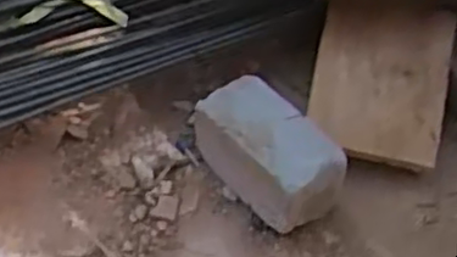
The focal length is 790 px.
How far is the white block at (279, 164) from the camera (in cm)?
103.3
